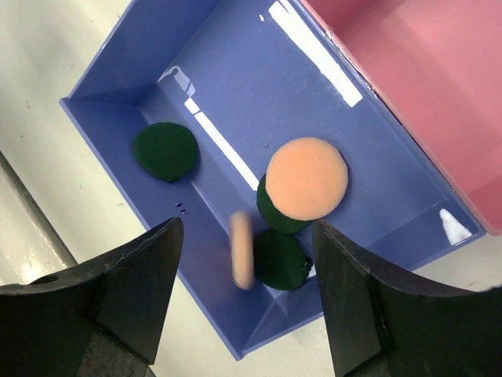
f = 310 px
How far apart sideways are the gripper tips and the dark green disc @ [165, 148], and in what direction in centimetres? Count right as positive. -7.1
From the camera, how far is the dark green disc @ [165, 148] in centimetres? 25.3
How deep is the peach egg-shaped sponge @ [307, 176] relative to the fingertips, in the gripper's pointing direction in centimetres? 6.3
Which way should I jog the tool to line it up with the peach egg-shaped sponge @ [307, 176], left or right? right
